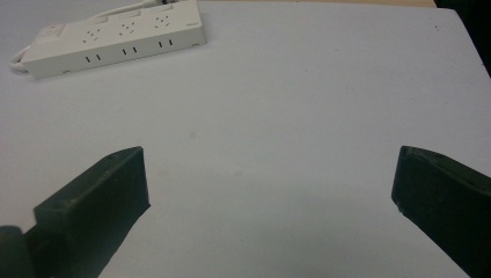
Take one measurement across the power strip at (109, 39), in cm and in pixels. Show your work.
Physical size ≈ 21.3 cm
Edges: (23, 56), (201, 21)
Apparent size = sqrt((201 - 23)^2 + (56 - 21)^2) = 181 px
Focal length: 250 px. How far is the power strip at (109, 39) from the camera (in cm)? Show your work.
Depth = focal length * physical size / apparent size = 250 * 21.3 / 181 = 29.4 cm
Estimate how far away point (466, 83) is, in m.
0.23
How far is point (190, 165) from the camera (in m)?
0.20
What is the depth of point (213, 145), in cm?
21.1
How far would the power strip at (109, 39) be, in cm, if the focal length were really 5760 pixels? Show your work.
Depth = focal length * physical size / apparent size = 5760 * 21.3 / 181 = 677.8 cm
